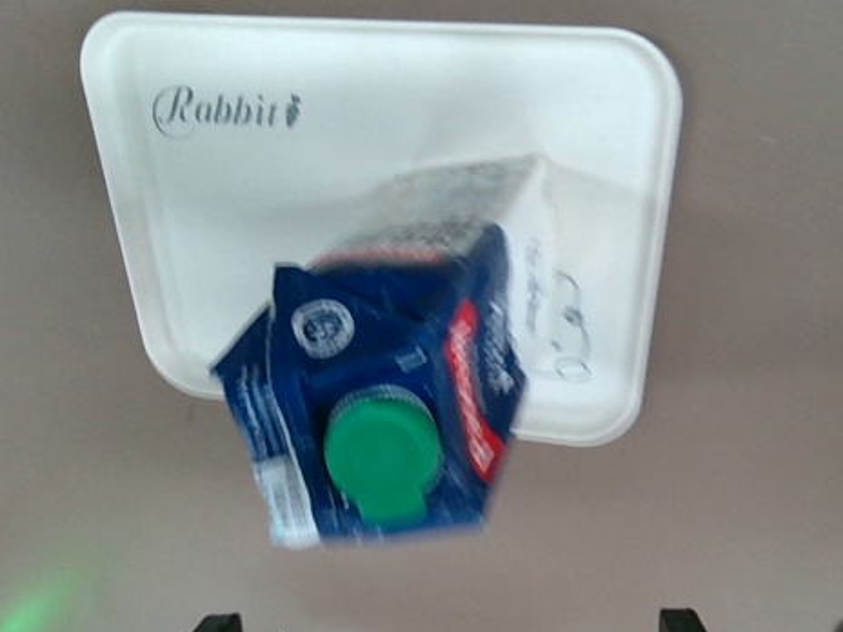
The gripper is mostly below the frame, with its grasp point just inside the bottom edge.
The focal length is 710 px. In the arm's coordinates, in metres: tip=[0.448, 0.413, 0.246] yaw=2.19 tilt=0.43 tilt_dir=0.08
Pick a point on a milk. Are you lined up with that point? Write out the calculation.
Milk: pixel (384, 411)
Where the gripper would land: (574, 273)
Error right in the image ≈ -0.030 m
Error up in the image ≈ 0.028 m (as if seen from straight overhead; perspective puts the point's pixel below the landing spot)
Image right, in the arm's axes = (cos(yaw), sin(yaw)) = (cos(2.19), sin(2.19)) = (-0.580, 0.814)
Image up, in the arm's axes = (-sin(yaw), cos(yaw)) = (-0.814, -0.580)
Move = error right × image right + error up × image up = -0.030 × (-0.580, 0.814) + 0.028 × (-0.814, -0.580) = (-0.005, -0.041) m
New position = tip + move = (0.448, 0.413) + (-0.005, -0.041) = (0.443, 0.372) m
Distance to move = √((-0.005)² + (-0.041)²) = 0.041 m
Lined up (within 0.02 m)? 0.041 ≥ 0.02, so no
